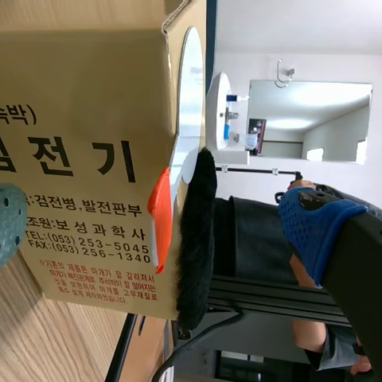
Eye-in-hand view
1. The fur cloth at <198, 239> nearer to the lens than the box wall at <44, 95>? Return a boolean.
false
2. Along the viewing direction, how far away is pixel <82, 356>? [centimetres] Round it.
29 centimetres
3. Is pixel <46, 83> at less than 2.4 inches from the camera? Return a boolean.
false
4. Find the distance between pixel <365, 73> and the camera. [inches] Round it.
87 inches
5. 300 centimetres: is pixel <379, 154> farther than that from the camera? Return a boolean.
false
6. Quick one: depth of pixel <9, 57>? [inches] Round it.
4 inches
